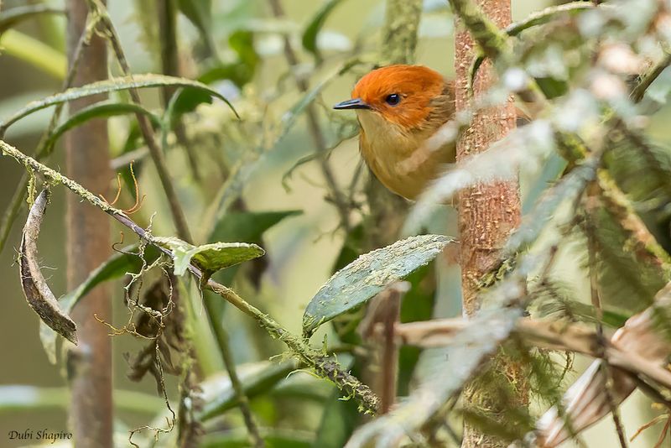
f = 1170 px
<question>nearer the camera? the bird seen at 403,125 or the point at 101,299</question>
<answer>The point at 101,299</answer>
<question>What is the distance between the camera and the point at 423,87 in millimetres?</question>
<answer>484 mm</answer>
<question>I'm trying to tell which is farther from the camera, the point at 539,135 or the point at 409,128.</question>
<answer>The point at 409,128</answer>
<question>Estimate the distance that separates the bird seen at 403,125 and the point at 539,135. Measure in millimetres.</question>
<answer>252 mm</answer>
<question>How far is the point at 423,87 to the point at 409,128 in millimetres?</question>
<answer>19 mm</answer>
